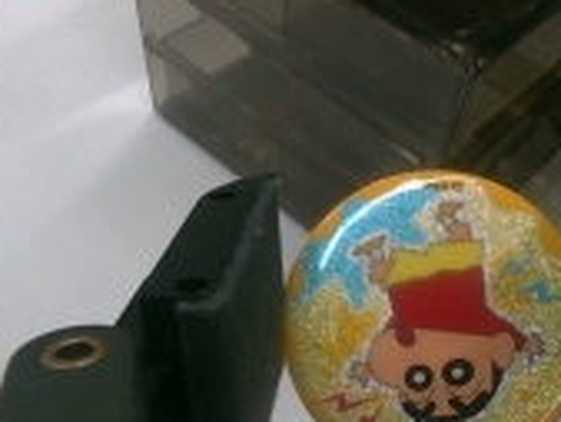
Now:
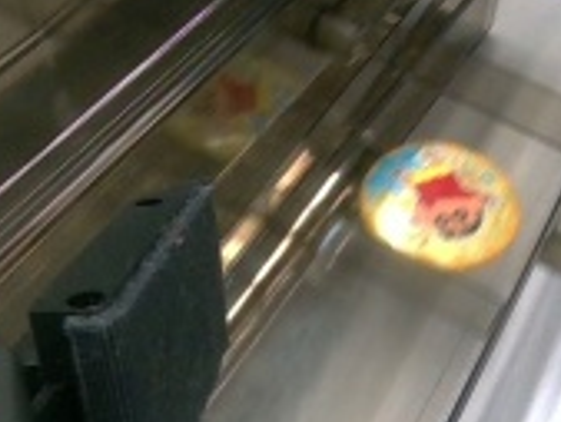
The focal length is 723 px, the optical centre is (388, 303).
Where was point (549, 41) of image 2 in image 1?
out of view
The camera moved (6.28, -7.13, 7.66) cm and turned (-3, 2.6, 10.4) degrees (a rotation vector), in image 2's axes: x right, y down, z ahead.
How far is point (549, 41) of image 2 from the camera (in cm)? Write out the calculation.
In image 1: out of view, so can't triangulate
Estimated depth ≈ 29.8 cm
